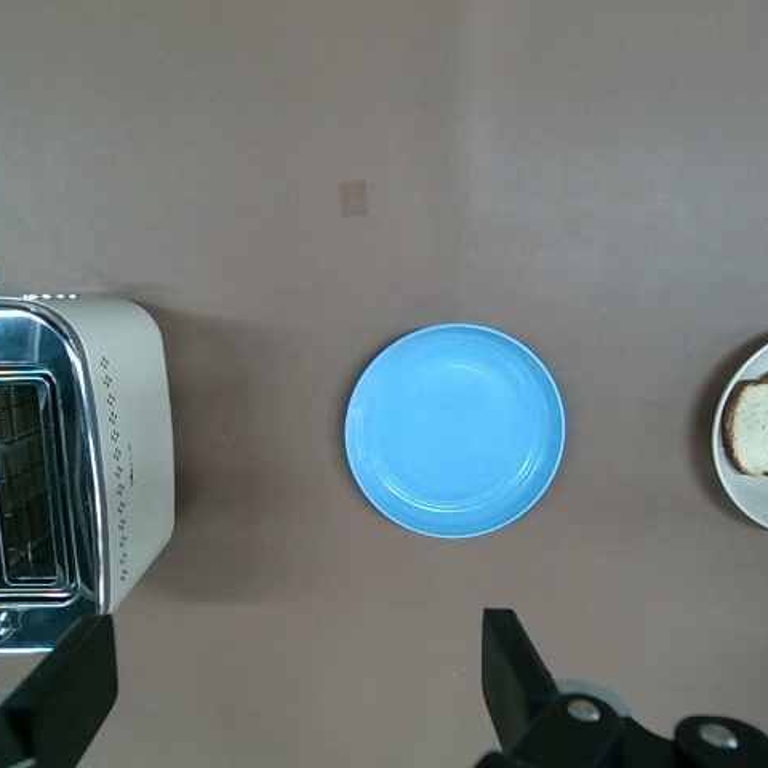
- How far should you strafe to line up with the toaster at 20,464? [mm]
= left 223
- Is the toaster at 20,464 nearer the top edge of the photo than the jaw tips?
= yes
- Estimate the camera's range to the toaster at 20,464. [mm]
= 445
